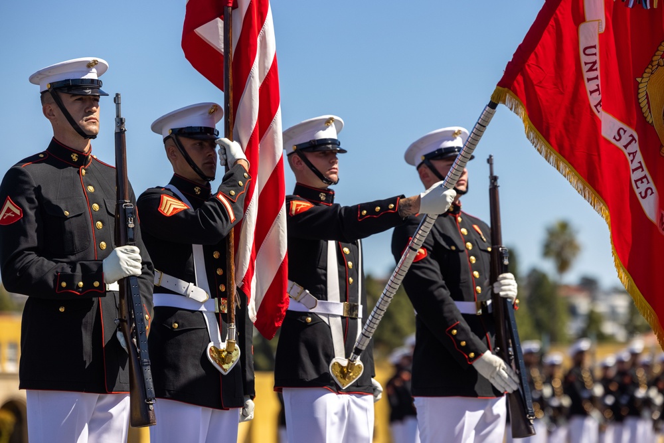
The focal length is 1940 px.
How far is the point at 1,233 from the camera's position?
383 inches

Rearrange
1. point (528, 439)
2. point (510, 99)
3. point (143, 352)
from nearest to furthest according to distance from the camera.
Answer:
point (143, 352) → point (510, 99) → point (528, 439)

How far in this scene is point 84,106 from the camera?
33.9 feet

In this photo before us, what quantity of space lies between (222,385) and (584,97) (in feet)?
9.41

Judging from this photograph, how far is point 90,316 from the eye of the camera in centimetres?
991

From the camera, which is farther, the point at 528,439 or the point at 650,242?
the point at 528,439

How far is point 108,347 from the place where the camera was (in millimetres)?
9914

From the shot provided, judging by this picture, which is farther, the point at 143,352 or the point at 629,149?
the point at 629,149

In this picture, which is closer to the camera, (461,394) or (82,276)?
(82,276)

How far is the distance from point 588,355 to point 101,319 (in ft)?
177

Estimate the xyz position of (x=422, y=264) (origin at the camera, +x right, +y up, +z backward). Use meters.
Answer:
(0.63, -0.30, -13.59)

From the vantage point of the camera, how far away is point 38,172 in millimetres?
10008

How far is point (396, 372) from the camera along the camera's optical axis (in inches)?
1558

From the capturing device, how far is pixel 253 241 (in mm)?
12023

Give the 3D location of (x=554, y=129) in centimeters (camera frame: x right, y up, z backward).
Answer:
(134, 55, -1170)

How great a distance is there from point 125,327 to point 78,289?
0.40 metres

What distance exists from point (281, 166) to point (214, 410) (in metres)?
1.95

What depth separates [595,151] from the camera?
11867mm

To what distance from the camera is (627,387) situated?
39844mm

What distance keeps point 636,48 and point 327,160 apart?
263cm

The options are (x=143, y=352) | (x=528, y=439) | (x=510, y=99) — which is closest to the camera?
(x=143, y=352)

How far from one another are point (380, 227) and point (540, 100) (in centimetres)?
129

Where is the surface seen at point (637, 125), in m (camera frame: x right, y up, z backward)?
(1.88, 0.59, -11.94)
